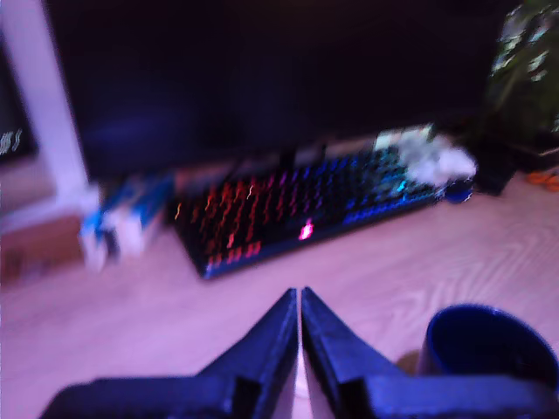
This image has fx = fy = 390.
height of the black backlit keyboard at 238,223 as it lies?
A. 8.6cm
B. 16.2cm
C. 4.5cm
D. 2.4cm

C

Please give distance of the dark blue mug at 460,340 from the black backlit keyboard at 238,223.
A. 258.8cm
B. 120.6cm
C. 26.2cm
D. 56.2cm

C

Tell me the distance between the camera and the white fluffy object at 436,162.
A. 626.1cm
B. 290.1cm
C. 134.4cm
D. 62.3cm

D

